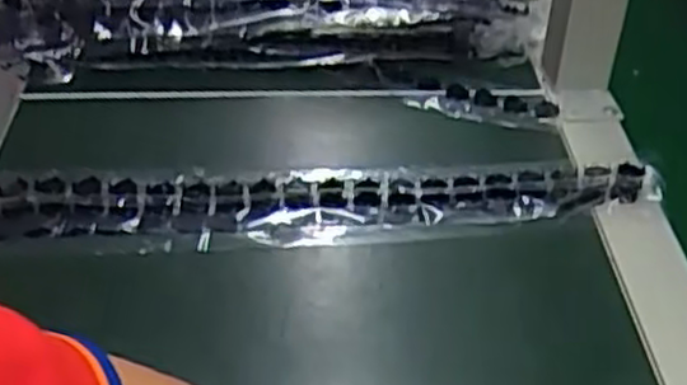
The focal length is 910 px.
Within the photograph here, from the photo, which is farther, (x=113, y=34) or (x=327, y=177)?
(x=113, y=34)

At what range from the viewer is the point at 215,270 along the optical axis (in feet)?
1.582

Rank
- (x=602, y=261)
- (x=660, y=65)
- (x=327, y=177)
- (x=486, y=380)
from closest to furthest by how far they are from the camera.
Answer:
(x=486, y=380), (x=602, y=261), (x=327, y=177), (x=660, y=65)

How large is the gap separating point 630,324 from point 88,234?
0.288 meters

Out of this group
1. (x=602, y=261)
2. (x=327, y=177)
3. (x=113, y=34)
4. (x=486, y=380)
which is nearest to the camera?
(x=486, y=380)

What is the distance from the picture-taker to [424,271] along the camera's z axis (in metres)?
0.485

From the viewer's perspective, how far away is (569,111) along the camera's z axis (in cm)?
59.8

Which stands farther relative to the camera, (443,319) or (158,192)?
(158,192)

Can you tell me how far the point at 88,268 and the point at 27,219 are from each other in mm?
51

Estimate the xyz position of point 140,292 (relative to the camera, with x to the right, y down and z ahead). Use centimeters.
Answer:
(-10.3, 5.1, 47.0)

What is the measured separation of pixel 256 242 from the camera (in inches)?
19.54

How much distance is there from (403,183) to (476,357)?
0.121 metres

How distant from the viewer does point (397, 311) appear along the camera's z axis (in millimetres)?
462

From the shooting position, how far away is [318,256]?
1.603ft

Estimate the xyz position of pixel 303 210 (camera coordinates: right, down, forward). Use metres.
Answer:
(-0.022, 0.010, 0.508)

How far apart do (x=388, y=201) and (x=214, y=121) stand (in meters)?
0.148

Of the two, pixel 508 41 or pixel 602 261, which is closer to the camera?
pixel 602 261

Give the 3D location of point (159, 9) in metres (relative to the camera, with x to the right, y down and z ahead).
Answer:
(-0.123, -0.123, 0.615)

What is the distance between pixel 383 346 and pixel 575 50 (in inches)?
10.96

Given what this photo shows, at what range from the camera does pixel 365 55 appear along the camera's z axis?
0.631 m

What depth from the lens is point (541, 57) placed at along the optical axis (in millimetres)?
653

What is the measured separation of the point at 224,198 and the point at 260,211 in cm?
2.2

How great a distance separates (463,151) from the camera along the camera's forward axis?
1.845 ft
